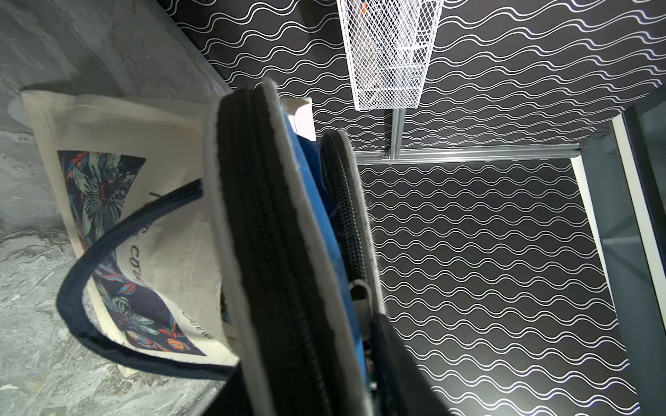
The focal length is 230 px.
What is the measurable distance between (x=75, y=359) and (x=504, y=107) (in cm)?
91.4

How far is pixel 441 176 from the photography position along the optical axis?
2.703 ft

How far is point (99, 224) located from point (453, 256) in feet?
2.655

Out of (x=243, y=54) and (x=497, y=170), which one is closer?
(x=243, y=54)

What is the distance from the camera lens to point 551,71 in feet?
1.614

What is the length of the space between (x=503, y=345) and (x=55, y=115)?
957 mm

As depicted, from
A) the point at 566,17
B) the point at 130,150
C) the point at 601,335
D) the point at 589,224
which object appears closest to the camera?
the point at 130,150

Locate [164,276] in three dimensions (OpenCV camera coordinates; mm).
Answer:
(-118, 52, 167)

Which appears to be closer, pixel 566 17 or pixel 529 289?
pixel 566 17

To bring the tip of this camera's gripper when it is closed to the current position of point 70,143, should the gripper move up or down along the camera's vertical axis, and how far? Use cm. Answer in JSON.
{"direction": "up", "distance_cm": 9.8}

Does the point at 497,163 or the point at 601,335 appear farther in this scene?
the point at 497,163

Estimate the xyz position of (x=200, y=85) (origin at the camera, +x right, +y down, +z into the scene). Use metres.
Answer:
(-0.240, -0.200, 0.436)

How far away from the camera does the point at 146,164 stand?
0.636ft

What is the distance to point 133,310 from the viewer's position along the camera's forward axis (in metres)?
0.218

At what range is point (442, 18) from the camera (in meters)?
0.405

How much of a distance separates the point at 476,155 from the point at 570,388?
0.636m

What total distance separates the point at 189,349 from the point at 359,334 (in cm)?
23.3

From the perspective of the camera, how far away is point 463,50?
461 millimetres

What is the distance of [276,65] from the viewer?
49.4 cm

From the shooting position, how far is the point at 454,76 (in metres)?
0.520

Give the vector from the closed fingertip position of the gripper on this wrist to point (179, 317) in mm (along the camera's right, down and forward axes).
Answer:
(-133, 48, 111)

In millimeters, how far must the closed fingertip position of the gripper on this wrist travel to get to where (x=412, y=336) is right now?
716

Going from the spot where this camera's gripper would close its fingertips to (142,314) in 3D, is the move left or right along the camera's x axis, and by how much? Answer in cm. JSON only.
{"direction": "left", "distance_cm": 17.5}

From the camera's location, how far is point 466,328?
663mm

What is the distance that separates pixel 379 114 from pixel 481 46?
0.821ft

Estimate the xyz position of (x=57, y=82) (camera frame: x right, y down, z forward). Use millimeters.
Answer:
(-293, -117, 249)

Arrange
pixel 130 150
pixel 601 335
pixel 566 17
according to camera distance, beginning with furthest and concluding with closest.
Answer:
pixel 601 335, pixel 566 17, pixel 130 150
